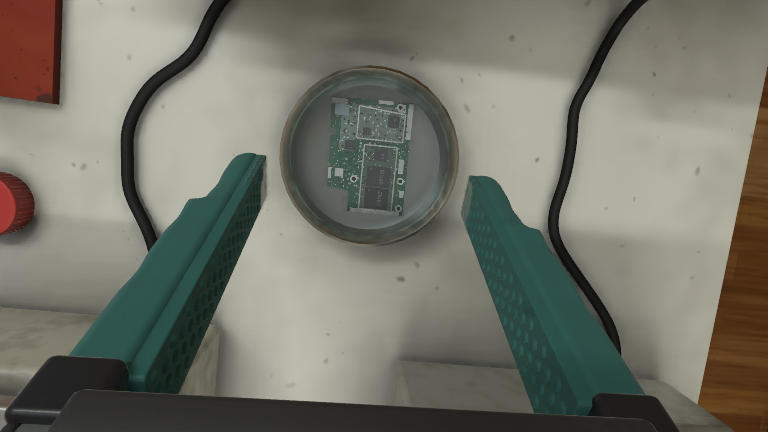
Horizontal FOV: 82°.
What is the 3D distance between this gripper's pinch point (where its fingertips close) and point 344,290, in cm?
10.7

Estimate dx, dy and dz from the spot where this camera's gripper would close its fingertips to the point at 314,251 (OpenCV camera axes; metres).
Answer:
(-0.033, 0.032, 0.087)

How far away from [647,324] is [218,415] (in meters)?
0.29

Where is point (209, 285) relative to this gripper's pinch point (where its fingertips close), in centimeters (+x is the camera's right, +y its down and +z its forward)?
(-3.4, 2.8, -6.5)

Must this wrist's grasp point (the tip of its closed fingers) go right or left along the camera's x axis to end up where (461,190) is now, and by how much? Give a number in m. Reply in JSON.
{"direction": "right", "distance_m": 0.051}

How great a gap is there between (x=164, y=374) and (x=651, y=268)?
0.913 feet

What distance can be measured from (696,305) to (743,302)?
3.935 feet

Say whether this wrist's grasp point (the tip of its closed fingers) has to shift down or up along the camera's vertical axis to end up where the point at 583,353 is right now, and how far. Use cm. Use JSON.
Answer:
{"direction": "down", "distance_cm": 3.9}

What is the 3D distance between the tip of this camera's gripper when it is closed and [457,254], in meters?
0.11

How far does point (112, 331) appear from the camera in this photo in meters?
0.08

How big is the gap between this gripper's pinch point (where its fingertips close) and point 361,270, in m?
0.10

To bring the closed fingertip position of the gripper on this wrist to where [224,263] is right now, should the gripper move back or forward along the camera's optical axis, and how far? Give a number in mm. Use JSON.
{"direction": "back", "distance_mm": 52}

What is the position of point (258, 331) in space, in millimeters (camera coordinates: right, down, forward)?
(-73, 67, 258)

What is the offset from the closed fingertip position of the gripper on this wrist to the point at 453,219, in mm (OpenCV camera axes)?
(46, 14, 91)

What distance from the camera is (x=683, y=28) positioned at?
25.5 cm

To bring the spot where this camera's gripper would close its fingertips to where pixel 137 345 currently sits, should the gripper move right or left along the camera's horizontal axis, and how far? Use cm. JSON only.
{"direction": "left", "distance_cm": 3.7}

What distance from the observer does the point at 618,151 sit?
261 mm

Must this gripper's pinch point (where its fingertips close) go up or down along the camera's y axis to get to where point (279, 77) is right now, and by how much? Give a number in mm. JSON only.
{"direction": "up", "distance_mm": 63}

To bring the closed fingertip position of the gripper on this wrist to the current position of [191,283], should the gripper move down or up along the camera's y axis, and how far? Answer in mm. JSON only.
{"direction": "down", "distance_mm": 26}

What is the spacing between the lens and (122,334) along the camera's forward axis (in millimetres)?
80
